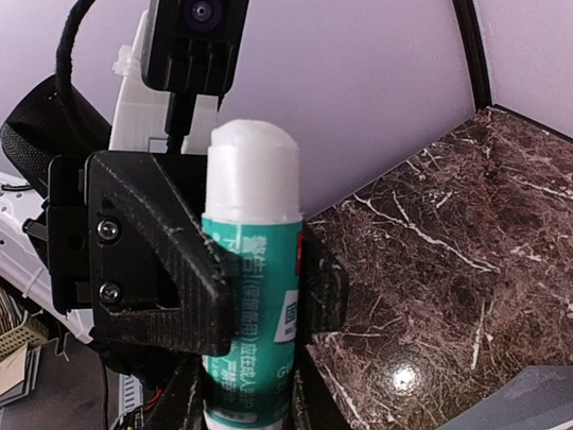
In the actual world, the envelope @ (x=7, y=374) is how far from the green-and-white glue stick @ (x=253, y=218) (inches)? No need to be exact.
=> 32in
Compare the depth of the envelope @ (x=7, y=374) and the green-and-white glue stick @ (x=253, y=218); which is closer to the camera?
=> the green-and-white glue stick
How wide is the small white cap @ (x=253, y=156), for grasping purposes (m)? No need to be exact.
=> 0.02m
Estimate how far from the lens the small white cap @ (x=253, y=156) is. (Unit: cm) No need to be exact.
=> 7cm
